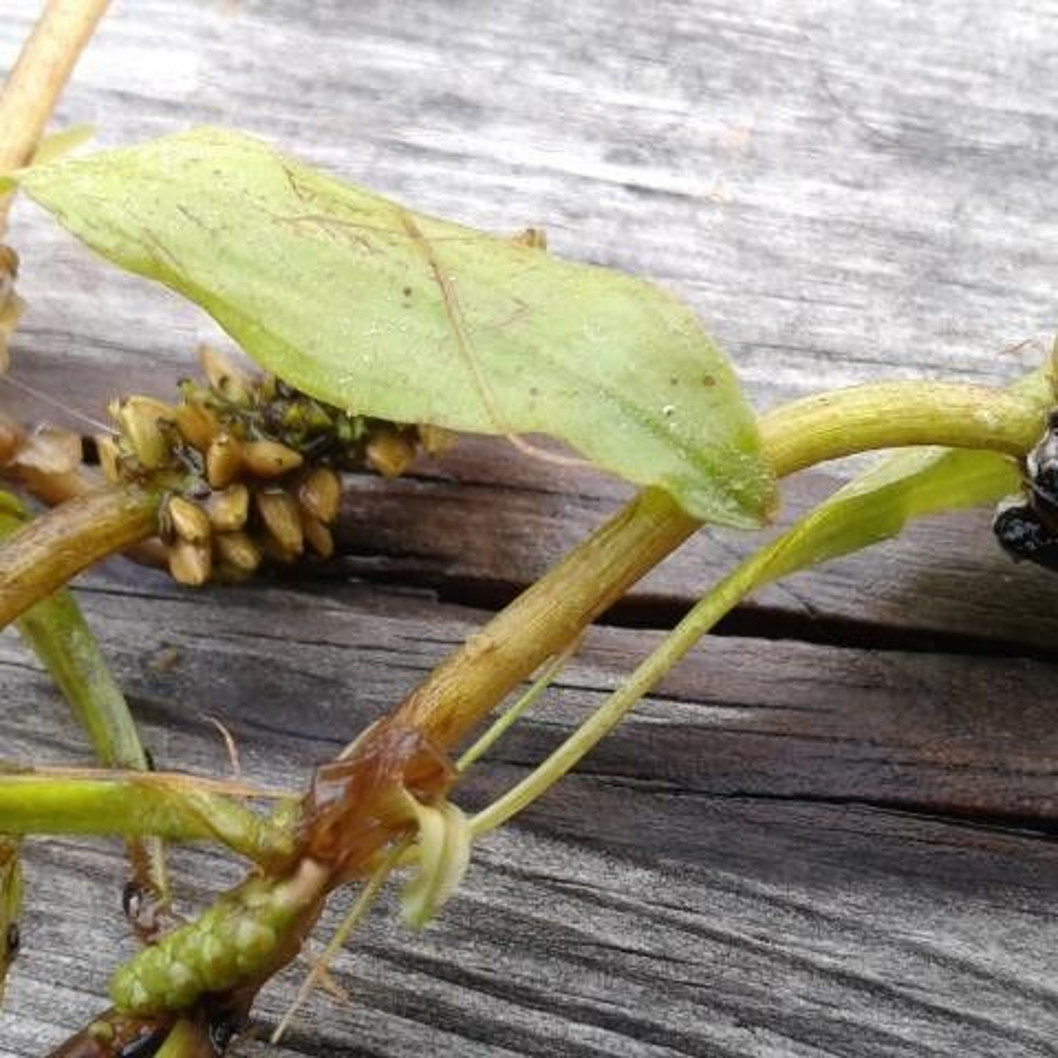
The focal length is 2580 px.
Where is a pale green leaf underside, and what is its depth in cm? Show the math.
Location: (424, 314)
Edge pixels: (34, 168), (768, 472)
Size in the image = √((768 − 34)² + (472 − 168)²) = 794 px
Actual size ≈ 3.5 cm
Depth = focal length × actual size / size in the image = 2580 × 3.5 / 794 = 11.4 cm
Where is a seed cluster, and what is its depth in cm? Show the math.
Location: (247, 468)
Edge pixels: (106, 472), (446, 441)
Size in the image = √((446 − 106)² + (472 − 441)²) = 341 px
Actual size ≈ 1.7 cm
Depth = focal length × actual size / size in the image = 2580 × 1.7 / 341 = 12.9 cm
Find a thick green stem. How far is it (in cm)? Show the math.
Location: (673, 527)
Edge pixels: (400, 708), (1039, 400)
Size in the image = √((1039 − 400)² + (708 − 400)²) = 709 px
Actual size ≈ 3.2 cm
Depth = focal length × actual size / size in the image = 2580 × 3.2 / 709 = 11.6 cm
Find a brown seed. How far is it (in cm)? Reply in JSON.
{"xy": [144, 430], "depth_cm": 12.7}
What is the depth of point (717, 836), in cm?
12.6
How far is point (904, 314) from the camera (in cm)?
14.6
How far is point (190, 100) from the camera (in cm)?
15.6
